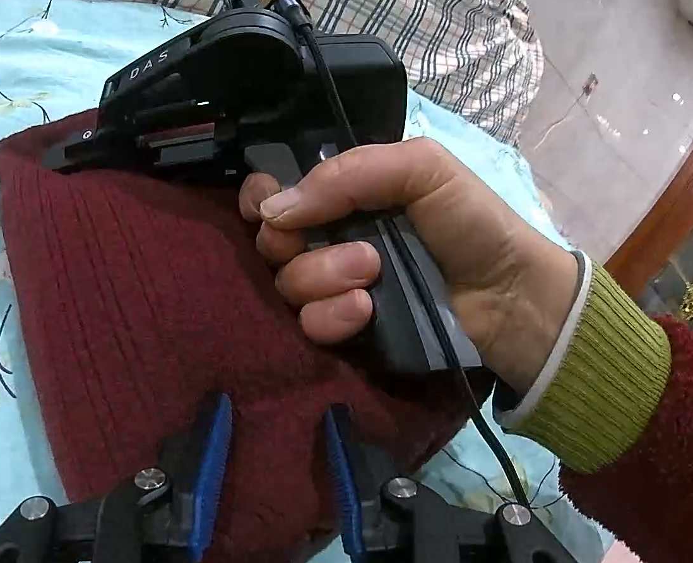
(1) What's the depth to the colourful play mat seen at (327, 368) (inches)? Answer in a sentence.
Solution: I'd need a view that shows the colourful play mat, and this one doesn't.
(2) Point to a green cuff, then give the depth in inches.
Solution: (599, 373), 4.8 in
